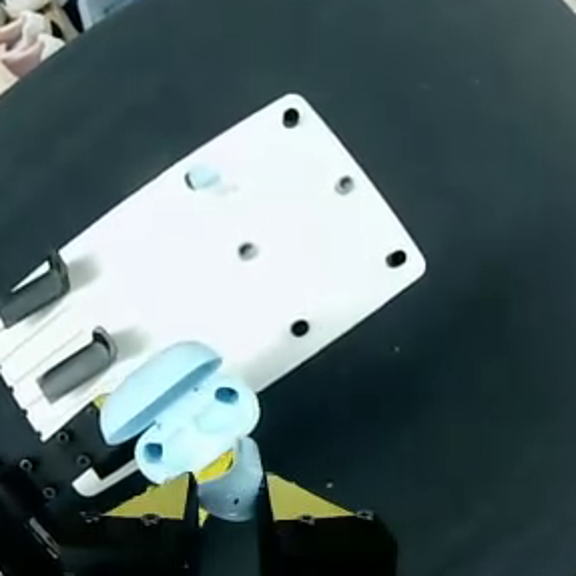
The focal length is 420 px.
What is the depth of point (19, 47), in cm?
48.1
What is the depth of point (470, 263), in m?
0.273
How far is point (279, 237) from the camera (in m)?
0.274
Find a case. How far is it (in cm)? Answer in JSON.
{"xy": [177, 408], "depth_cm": 14.4}
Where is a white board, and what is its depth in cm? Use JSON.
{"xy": [281, 243], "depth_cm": 27.4}
